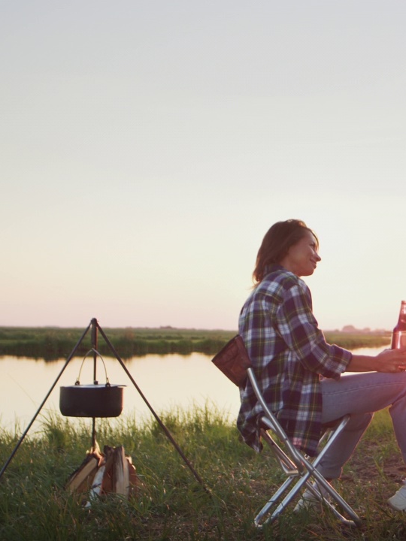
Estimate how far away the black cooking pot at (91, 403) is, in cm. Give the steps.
Edges: (59, 400), (122, 400)
Physical size ~ 34.8 cm
Size in the image = 122 - 59 = 63 px
Focal length ~ 690 px
Distance from the camera = focal length * physical size / size in the image = 690 * 34.8 / 63 = 381.1 cm
